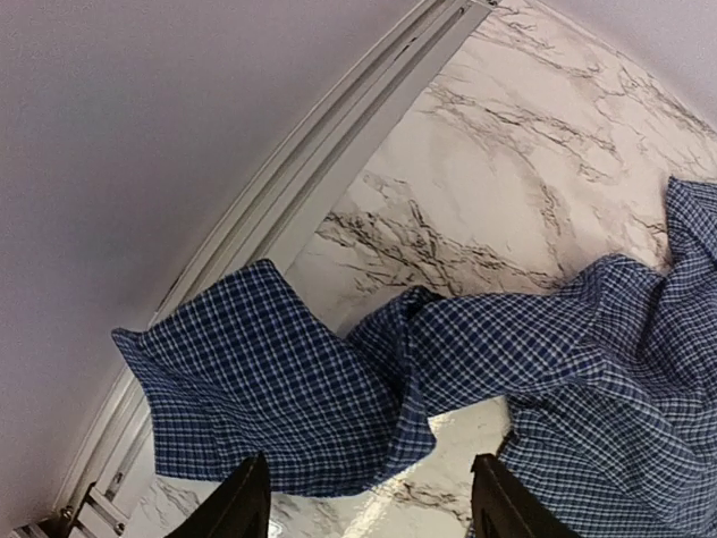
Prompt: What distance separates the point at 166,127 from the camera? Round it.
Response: 17 centimetres.

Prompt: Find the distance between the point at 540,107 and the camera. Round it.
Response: 28 centimetres.

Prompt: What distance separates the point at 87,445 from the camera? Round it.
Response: 21 centimetres.

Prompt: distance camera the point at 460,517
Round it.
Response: 20 centimetres.

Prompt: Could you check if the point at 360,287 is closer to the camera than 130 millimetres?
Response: No.

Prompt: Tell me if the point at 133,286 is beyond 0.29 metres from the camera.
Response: No.

